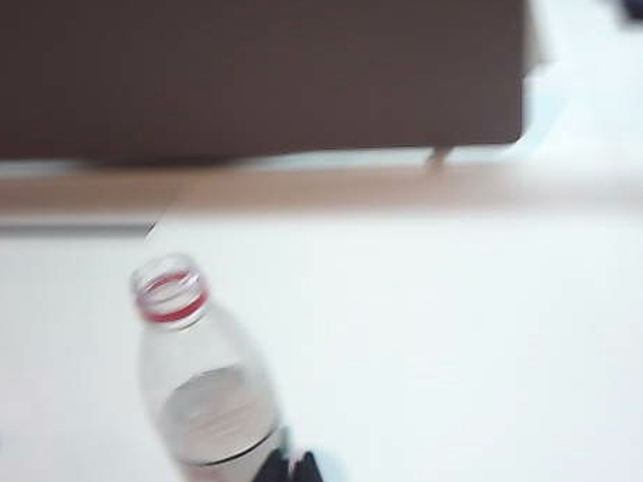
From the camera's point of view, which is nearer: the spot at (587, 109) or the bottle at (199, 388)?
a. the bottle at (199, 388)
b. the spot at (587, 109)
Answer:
a.
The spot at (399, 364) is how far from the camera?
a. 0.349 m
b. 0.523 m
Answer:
b.
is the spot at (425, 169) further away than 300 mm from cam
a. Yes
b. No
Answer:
a.
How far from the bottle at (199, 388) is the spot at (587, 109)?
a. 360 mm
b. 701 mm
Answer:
b.
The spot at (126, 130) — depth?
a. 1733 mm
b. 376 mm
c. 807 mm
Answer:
c.
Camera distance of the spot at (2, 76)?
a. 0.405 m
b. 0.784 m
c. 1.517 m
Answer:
b.
